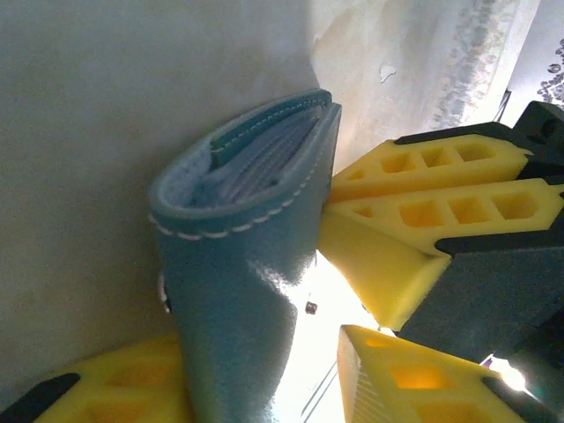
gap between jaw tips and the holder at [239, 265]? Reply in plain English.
From the fingertips, the distance to the holder comes to 5.3 cm.
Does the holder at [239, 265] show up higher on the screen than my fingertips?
Yes.
